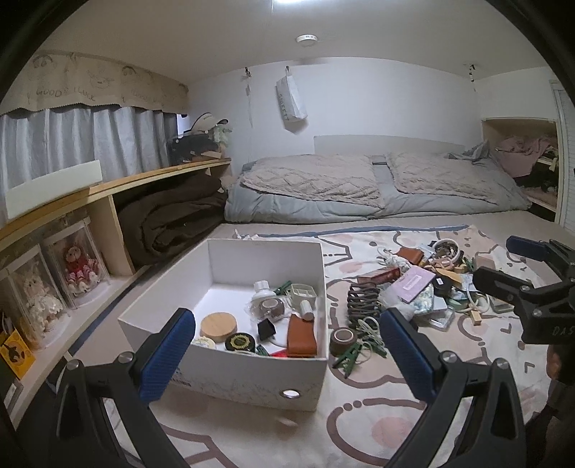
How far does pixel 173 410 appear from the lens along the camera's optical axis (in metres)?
0.212

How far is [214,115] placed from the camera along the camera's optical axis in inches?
50.28

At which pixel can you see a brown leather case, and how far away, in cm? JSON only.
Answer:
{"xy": [301, 337], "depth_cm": 33.9}

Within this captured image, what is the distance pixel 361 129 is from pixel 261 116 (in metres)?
0.655

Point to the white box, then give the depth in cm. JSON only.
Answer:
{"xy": [252, 378], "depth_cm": 20.8}

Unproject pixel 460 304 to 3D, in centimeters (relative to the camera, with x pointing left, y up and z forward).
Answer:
(-35.4, -11.4, 33.2)

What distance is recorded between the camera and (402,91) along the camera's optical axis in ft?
3.475

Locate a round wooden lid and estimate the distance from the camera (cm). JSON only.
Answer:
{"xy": [219, 325], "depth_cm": 37.0}

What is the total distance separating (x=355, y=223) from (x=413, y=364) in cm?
93.1

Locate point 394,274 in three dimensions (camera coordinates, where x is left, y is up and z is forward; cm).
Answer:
(-24.4, -6.0, 45.4)

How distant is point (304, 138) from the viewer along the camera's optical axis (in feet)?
4.255

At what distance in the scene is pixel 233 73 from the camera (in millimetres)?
1129

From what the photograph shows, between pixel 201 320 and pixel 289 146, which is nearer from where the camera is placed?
pixel 201 320

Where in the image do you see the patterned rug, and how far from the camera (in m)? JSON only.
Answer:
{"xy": [377, 425], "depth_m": 0.187}

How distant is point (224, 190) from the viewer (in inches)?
42.82

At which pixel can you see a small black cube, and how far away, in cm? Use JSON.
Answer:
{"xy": [265, 328], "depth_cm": 35.5}

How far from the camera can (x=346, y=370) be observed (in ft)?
0.890

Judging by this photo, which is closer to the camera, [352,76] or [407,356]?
[407,356]

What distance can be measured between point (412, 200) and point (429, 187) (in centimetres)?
14.5

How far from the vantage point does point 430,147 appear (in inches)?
46.61

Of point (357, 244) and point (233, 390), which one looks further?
point (357, 244)

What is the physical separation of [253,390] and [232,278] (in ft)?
1.091

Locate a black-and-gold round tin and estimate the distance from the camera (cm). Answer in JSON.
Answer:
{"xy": [240, 341], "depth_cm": 33.3}
